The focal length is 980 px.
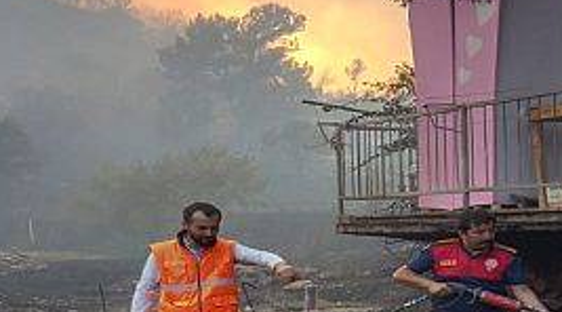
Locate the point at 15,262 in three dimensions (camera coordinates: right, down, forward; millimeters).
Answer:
(-9762, 3934, 36399)

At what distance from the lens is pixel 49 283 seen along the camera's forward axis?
27563 mm

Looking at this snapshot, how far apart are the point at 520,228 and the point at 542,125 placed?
1.41 metres

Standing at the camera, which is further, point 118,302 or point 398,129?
point 118,302

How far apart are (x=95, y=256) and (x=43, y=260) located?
6.16m

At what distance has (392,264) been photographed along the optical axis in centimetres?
2742

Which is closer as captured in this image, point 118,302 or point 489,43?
point 489,43

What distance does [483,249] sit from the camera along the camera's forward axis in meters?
7.18

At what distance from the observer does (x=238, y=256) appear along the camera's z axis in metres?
6.98

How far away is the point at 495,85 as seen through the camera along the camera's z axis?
9.56 metres

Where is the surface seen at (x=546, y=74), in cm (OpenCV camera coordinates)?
(269, -82, 983)

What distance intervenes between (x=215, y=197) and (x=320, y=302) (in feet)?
120

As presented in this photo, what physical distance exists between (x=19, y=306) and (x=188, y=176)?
33462mm

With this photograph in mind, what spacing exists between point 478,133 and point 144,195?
4557 centimetres

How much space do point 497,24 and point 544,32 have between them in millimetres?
582

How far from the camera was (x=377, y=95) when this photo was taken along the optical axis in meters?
13.9

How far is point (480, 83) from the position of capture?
974 cm

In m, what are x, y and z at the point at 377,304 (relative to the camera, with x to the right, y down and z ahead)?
(2.03, 3.10, 20.24)

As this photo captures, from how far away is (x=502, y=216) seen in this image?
334 inches

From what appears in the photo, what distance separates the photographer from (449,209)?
976 cm
